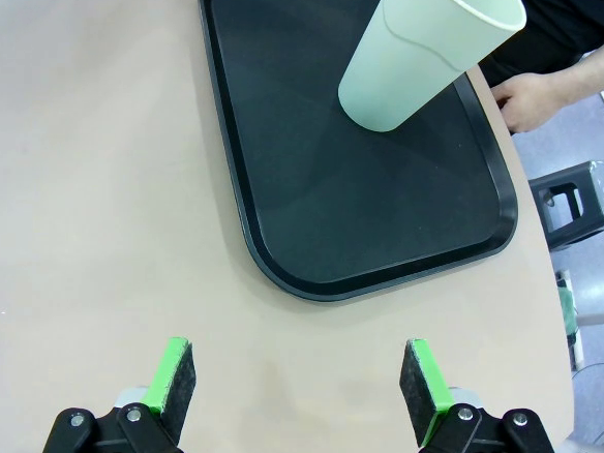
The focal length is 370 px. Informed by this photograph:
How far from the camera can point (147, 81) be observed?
0.29 metres

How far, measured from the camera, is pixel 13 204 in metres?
0.23

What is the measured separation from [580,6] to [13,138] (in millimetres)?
646

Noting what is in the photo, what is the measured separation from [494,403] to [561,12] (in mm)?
489

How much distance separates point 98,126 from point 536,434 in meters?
0.33

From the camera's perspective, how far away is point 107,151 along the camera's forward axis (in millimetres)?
263

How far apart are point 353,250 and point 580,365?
175.9cm

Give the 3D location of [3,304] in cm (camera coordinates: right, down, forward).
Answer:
(-22.5, 5.6, 21.3)

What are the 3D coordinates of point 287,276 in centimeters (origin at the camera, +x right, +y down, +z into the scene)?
(-1.1, 3.6, 26.5)

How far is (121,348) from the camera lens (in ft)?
0.76

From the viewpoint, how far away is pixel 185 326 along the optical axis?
0.25 meters

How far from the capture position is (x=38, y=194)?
0.790 ft

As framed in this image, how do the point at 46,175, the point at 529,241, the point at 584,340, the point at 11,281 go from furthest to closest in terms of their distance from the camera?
1. the point at 584,340
2. the point at 529,241
3. the point at 46,175
4. the point at 11,281

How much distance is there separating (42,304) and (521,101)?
58.2cm

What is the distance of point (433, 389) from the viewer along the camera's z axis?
9.7cm

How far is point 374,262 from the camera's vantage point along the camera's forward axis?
0.29 meters

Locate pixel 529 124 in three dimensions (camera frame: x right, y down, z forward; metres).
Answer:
(0.322, -0.148, 0.451)

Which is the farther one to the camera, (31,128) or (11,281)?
(31,128)

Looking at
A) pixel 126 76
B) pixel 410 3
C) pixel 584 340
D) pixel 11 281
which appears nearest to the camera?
pixel 410 3

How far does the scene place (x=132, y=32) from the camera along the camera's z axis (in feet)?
0.97

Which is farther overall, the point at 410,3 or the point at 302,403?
the point at 302,403

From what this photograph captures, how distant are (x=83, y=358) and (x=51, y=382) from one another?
0.112ft

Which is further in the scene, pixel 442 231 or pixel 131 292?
pixel 442 231
